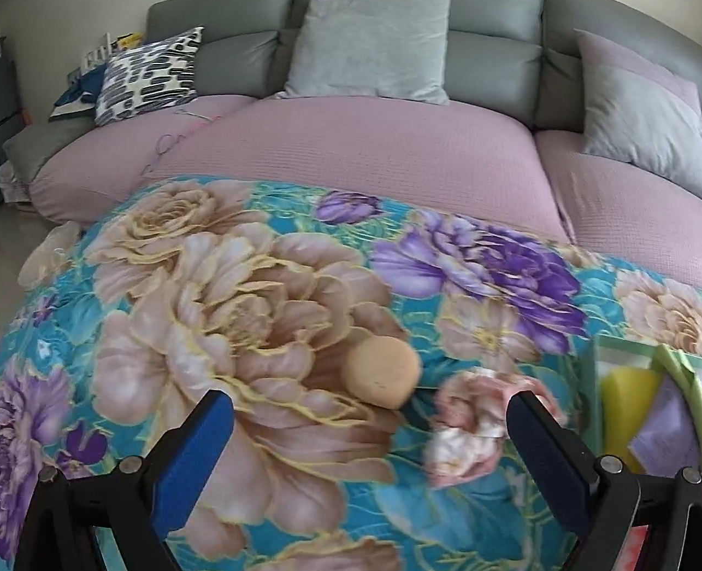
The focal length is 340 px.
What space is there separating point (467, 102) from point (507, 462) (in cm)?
83.0

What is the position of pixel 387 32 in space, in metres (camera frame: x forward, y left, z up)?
(0.632, -0.078, 0.606)

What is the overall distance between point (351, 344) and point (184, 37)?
4.150 feet

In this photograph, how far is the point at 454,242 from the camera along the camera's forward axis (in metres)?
0.32

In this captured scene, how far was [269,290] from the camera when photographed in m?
0.28

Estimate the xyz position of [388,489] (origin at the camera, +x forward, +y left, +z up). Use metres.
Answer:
(0.169, -0.021, -0.118)

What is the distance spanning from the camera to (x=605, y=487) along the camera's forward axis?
0.05 meters

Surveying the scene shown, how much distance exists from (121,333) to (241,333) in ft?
0.40

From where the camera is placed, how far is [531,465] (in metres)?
0.09

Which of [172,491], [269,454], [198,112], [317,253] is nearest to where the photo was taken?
[172,491]

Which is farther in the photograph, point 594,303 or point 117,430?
point 594,303

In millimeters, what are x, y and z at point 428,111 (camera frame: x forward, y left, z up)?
(602, -152, 354)

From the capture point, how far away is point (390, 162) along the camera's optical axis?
1.469 ft

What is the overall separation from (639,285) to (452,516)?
0.32 meters

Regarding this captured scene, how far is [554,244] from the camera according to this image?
320 millimetres

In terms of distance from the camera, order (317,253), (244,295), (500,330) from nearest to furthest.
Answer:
(500,330)
(244,295)
(317,253)

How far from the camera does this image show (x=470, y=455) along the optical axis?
15.8cm

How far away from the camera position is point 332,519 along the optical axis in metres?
0.16

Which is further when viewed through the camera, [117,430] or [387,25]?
[387,25]

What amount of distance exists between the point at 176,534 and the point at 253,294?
0.20 metres

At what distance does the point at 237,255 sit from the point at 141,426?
179 mm

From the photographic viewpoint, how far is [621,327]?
0.766ft

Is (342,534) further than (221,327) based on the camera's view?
No
